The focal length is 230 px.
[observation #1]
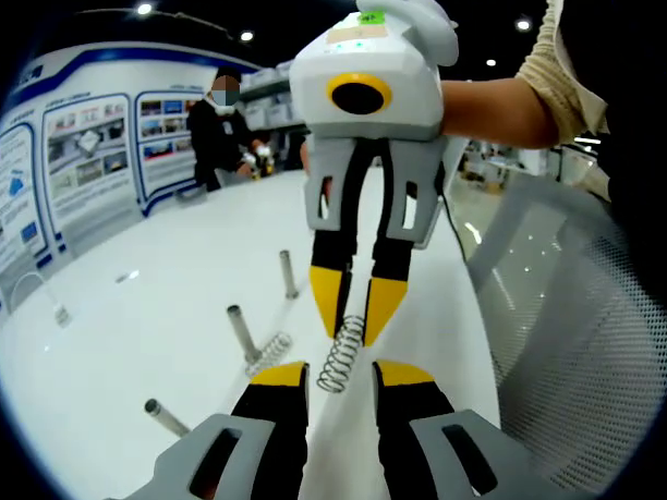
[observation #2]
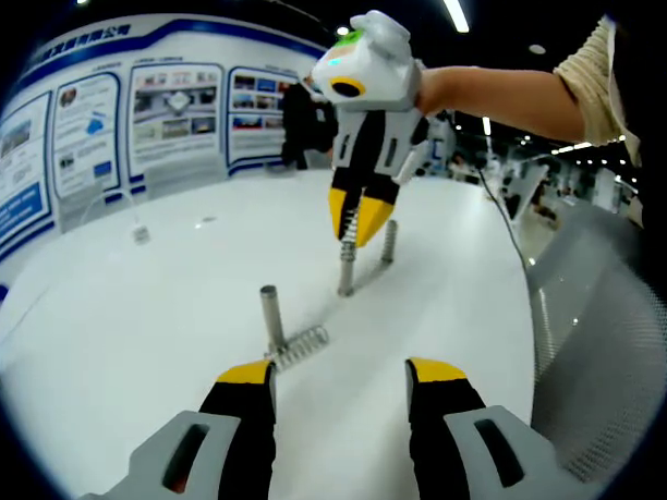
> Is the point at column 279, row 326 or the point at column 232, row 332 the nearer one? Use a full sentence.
Between the point at column 279, row 326 and the point at column 232, row 332, the one that comes first in depth is the point at column 279, row 326.
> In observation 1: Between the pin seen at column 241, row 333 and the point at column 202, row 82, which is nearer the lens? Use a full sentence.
Comparing how far the point at column 202, row 82 and the pin seen at column 241, row 333 are from the camera, the nearer is the pin seen at column 241, row 333.
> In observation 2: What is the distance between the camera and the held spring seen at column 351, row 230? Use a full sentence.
The held spring seen at column 351, row 230 lies at roughly 213 mm from the camera.
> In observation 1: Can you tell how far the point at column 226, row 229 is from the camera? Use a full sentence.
The range from the camera to the point at column 226, row 229 is 527 mm.
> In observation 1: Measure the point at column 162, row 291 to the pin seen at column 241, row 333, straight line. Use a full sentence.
The distance of the point at column 162, row 291 from the pin seen at column 241, row 333 is about 227 mm.
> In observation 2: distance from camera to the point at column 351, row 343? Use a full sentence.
Looking through the camera, the point at column 351, row 343 is about 180 mm away.
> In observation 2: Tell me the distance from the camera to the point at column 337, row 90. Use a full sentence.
Looking through the camera, the point at column 337, row 90 is about 149 mm away.
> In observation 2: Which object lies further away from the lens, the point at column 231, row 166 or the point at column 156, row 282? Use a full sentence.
Between the point at column 156, row 282 and the point at column 231, row 166, the one that lies farther from the camera is the point at column 231, row 166.
